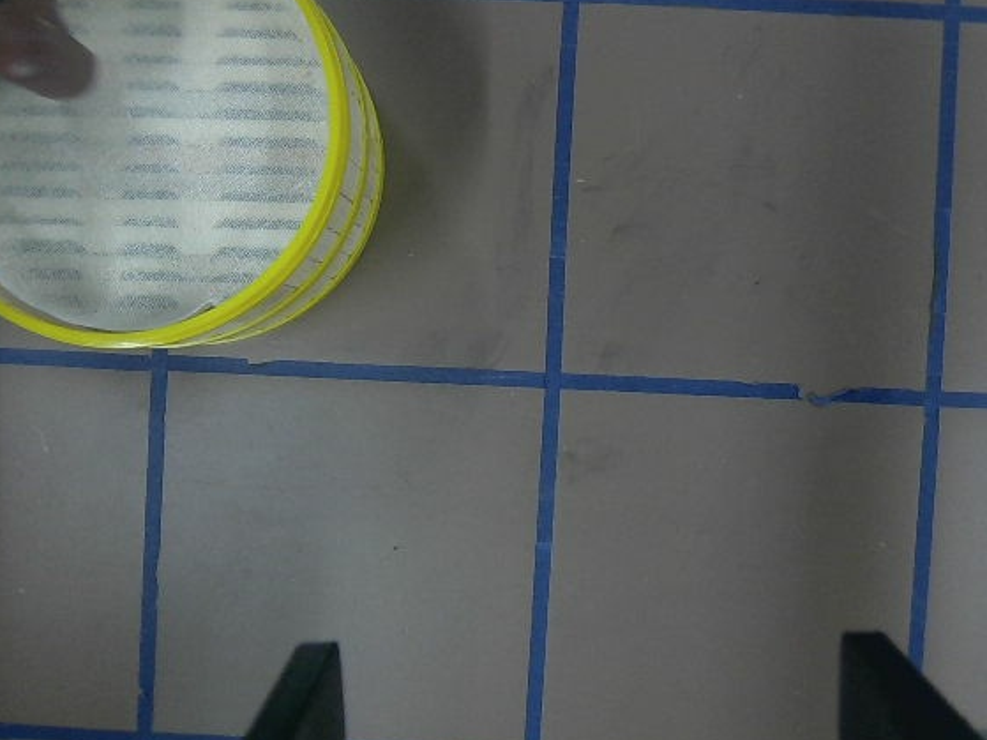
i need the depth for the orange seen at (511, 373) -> Orange not visible.
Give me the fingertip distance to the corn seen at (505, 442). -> No corn in this image.
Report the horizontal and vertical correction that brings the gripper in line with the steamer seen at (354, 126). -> 96 mm to the left / 147 mm up.
